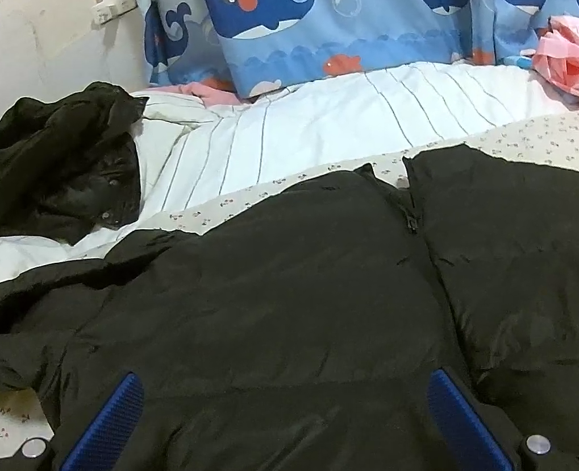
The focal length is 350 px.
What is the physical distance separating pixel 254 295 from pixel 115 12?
1102mm

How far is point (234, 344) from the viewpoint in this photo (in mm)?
185

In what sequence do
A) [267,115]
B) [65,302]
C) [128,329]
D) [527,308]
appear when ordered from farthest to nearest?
[267,115], [65,302], [128,329], [527,308]

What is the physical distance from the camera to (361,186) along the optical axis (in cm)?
35.8

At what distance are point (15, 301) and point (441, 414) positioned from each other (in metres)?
0.32

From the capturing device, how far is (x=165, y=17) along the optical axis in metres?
0.80

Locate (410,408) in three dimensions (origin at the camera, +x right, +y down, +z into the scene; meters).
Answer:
(0.052, 0.072, 0.129)

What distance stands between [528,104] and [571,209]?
1.388ft

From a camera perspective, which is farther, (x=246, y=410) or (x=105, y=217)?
(x=105, y=217)

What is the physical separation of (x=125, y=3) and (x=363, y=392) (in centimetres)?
118.9

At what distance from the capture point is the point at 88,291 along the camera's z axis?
10.01 inches

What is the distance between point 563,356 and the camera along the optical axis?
124 millimetres

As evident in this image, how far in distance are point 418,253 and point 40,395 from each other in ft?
0.97

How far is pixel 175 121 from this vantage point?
73.6 cm

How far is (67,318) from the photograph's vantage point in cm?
21.9

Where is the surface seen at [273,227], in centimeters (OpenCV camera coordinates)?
(-1.5, -0.7, 31.1)

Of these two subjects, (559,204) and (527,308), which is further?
(559,204)

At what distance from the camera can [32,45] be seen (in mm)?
843

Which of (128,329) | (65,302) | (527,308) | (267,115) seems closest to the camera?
(527,308)

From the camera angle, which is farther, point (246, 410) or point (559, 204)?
point (559, 204)

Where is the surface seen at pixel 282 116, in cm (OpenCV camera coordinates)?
(-1.3, -24.0, 67.7)

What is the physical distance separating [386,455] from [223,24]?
2.999 feet

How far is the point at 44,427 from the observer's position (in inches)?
8.56
